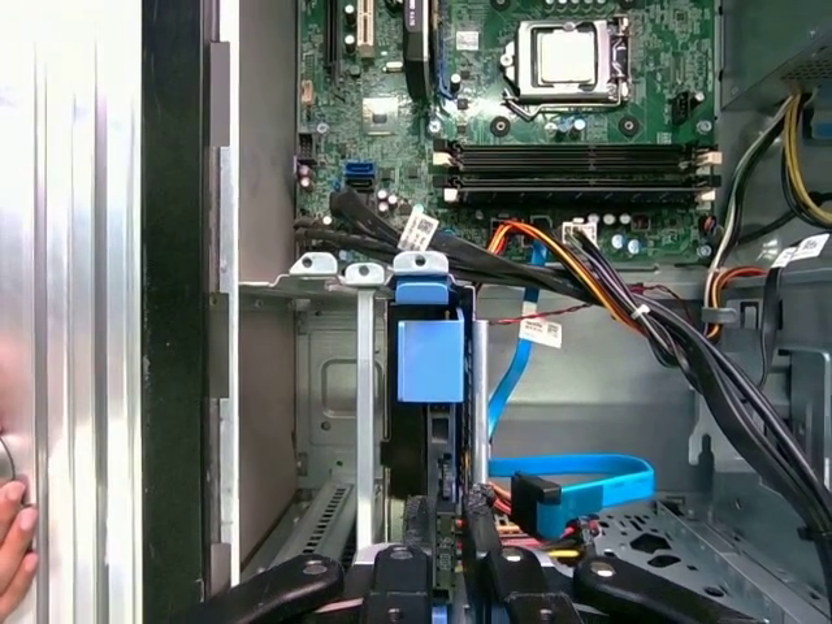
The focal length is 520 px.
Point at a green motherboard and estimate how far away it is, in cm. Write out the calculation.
Pixel: (359, 113)
Opposite edges: (300, 131), (713, 131)
Size in pixels = 713 - 300 = 413 px
Real size ≈ 24.0 cm
Depth = focal length · real size / size in pixels = 520 · 24.0 / 413 = 30.2 cm
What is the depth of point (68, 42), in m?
0.33
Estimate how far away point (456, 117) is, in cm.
30.2
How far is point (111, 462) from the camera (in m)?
0.33
